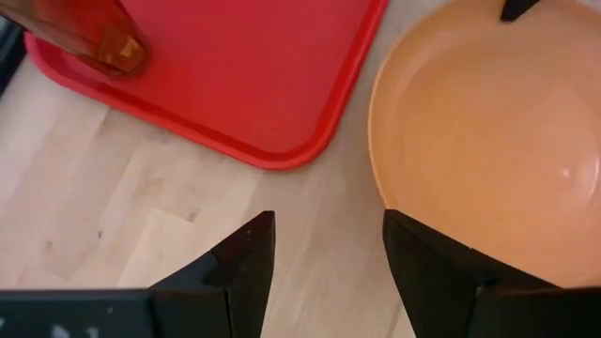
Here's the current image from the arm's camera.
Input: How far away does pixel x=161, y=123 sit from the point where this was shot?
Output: It's roughly 32.2 centimeters from the lens.
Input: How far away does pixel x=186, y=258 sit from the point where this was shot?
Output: It's roughly 31.9 centimeters from the lens.
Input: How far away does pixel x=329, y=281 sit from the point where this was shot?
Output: It's roughly 32.1 centimeters from the lens.
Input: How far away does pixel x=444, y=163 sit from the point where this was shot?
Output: It's roughly 29.5 centimeters from the lens.
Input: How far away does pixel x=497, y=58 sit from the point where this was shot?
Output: It's roughly 27.7 centimeters from the lens.
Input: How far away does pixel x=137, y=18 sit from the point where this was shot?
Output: It's roughly 35.1 centimeters from the lens.
